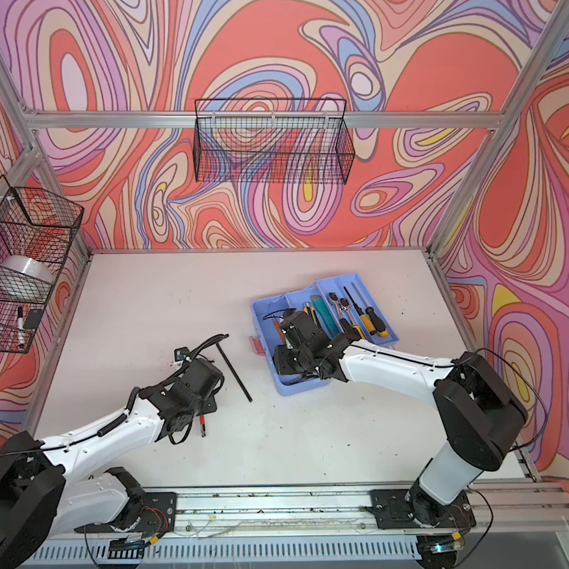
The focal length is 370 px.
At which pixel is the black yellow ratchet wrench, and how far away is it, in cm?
(345, 303), 94.9 cm
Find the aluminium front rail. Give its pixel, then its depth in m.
(196, 511), 0.761 m
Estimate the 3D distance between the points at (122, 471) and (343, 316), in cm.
60.7
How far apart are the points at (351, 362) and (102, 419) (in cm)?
40.3
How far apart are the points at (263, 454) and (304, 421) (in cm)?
12.5
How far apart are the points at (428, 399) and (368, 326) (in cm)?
39.6
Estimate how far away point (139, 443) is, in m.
0.564
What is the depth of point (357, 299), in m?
0.975
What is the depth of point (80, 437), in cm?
48.2
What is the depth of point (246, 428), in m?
0.880
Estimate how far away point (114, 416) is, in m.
0.538
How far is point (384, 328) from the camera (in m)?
0.889
